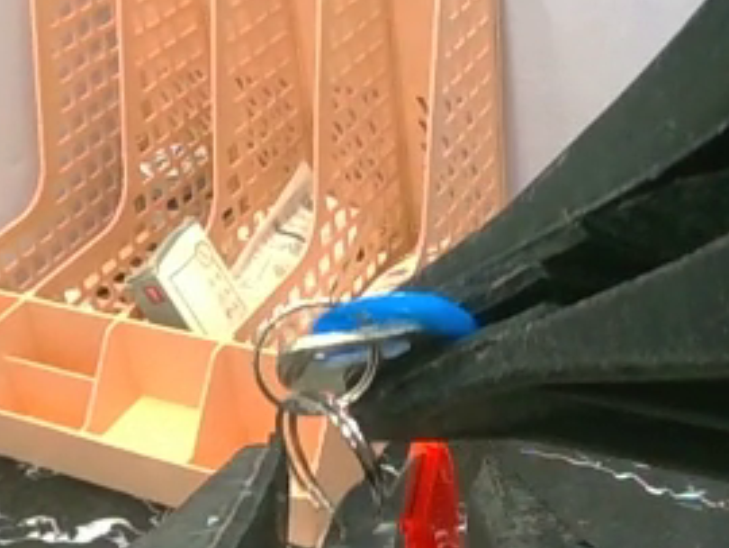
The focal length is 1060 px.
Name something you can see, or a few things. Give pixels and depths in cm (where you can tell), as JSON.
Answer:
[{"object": "blue key", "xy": [382, 322], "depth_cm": 14.8}, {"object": "keyring", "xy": [330, 381]}]

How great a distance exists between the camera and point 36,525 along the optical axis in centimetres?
64.8

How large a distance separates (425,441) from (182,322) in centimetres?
51.2

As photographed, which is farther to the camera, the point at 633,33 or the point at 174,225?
the point at 174,225

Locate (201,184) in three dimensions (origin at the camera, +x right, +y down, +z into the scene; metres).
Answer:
(-0.128, -0.069, 0.843)

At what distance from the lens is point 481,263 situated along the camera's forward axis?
147 mm

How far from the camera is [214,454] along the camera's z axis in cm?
63.5

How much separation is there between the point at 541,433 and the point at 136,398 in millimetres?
561

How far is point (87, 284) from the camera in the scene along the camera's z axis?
0.793 m

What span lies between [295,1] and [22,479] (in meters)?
0.382

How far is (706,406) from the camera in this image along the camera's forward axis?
13.3 centimetres

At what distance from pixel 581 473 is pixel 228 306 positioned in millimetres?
247

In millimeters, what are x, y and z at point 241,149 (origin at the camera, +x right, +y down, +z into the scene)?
(-86, -87, 758)

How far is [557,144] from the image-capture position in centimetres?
76.6

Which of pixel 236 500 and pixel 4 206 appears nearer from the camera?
pixel 236 500

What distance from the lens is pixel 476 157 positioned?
0.743m

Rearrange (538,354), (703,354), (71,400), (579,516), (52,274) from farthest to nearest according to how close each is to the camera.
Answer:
(52,274) > (71,400) > (579,516) > (538,354) > (703,354)

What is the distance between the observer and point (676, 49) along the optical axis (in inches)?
4.93
